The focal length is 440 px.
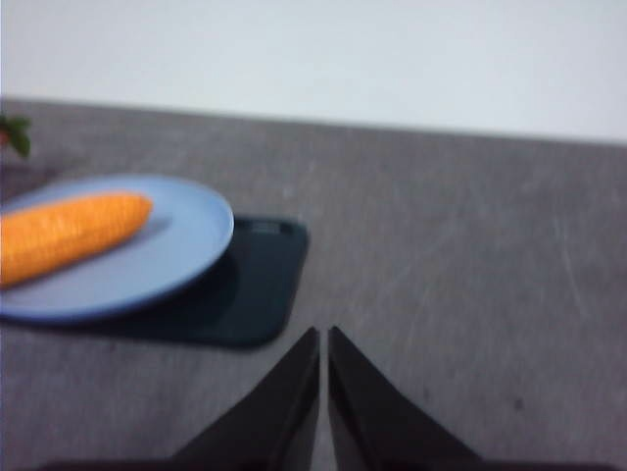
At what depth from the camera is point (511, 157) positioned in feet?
2.018

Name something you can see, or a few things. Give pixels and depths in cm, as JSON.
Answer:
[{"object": "corn", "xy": [69, 233], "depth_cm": 32.6}, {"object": "plate", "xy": [185, 241], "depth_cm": 37.8}]

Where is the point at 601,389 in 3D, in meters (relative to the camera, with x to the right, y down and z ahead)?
(0.173, 0.096, 0.274)

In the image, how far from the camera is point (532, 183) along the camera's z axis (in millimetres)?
539

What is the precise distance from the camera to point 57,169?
51.6 centimetres

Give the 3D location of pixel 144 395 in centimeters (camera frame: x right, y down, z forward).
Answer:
(-10.1, 9.2, 25.4)

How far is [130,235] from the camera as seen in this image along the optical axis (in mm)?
387

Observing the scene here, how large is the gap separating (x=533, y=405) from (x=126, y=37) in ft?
2.366

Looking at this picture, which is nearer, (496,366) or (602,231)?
(496,366)

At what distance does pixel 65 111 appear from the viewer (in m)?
0.699

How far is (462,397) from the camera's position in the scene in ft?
0.866

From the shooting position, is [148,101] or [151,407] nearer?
[151,407]

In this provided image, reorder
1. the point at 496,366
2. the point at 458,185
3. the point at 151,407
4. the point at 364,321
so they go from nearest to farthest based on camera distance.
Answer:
the point at 151,407
the point at 496,366
the point at 364,321
the point at 458,185

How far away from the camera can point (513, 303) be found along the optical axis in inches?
13.49

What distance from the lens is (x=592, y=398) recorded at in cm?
26.8

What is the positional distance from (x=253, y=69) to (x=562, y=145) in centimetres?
48.5

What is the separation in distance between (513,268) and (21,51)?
79.7cm

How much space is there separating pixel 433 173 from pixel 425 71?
0.195 meters
